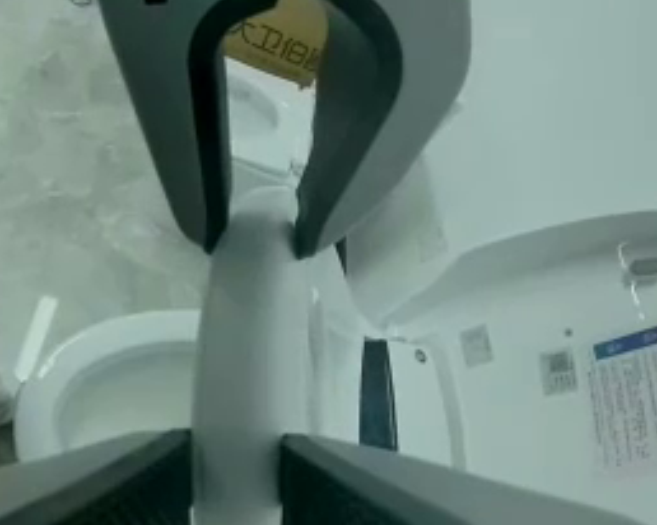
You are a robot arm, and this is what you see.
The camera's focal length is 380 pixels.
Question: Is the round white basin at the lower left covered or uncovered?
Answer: It is uncovered, with its inside in view.

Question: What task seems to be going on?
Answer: The gripper seems to be gripping and moving a long white piece among white bathroom fixtures.

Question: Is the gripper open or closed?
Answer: It is closed around a smooth white piece, with its fingers held apart by it.

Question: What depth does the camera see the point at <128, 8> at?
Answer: 7 centimeters

